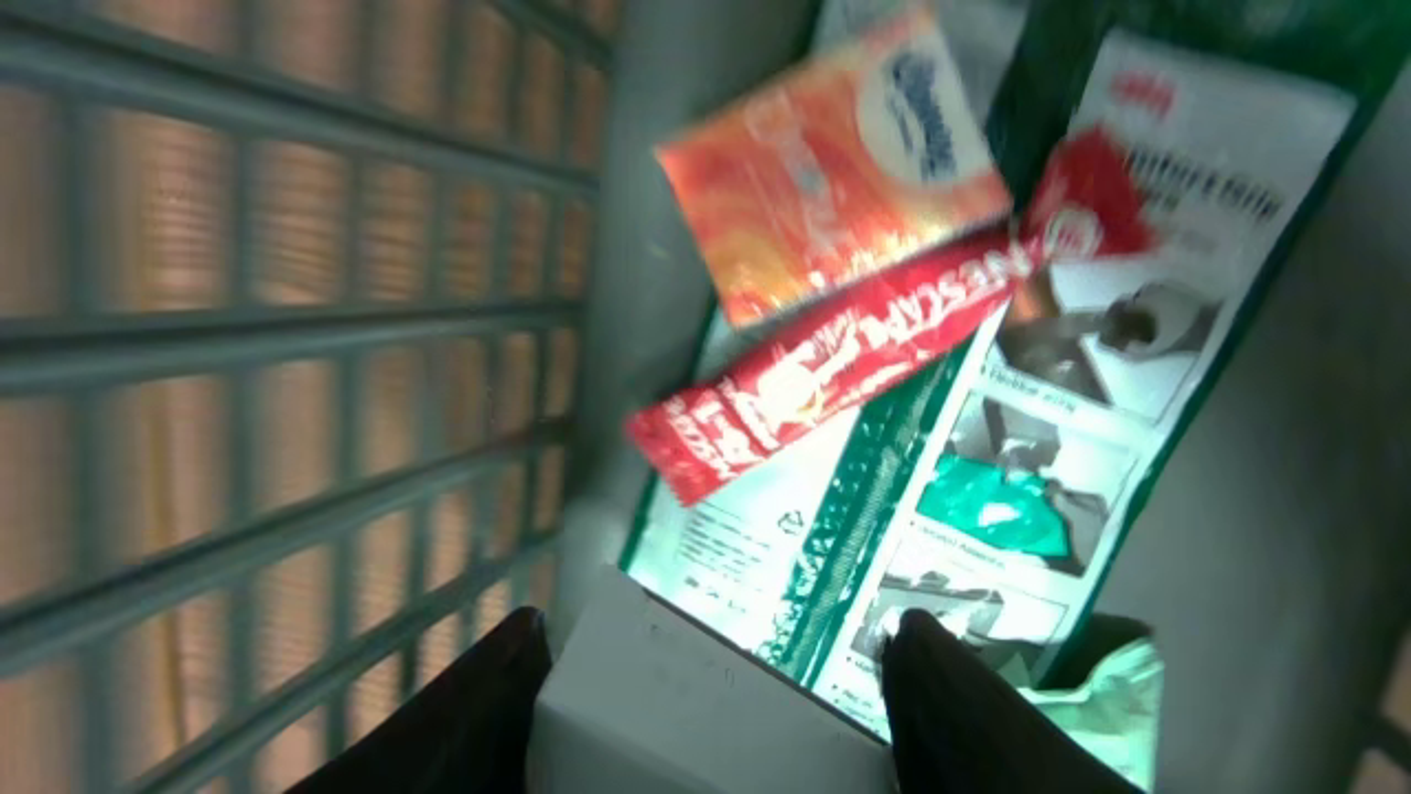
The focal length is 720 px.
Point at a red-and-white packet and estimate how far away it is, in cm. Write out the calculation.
Location: (849, 349)
Edges: (646, 453), (1129, 182)
Apparent size = √((1129 − 646)² + (453 − 182)²) = 554 px
Real size ≈ 14.7 cm
Depth = focal length × real size ÷ apparent size = 720 × 14.7 ÷ 554 = 19.1 cm
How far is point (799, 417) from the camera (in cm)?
20.5
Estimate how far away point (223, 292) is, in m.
0.107
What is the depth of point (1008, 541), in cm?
20.2
